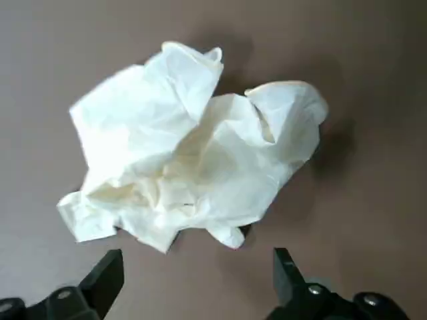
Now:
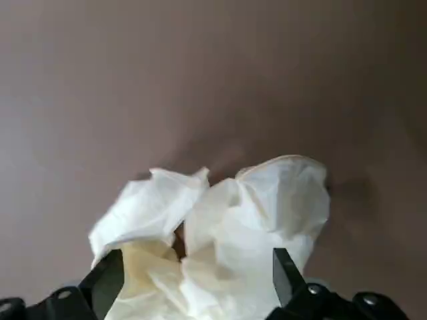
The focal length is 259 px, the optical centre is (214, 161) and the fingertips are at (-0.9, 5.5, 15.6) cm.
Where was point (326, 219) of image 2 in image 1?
[309, 158]
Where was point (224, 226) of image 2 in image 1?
[217, 136]
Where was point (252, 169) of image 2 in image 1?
[270, 84]
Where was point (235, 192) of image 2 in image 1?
[239, 107]
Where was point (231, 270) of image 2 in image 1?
[212, 174]
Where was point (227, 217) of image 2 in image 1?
[223, 127]
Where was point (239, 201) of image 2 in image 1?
[241, 116]
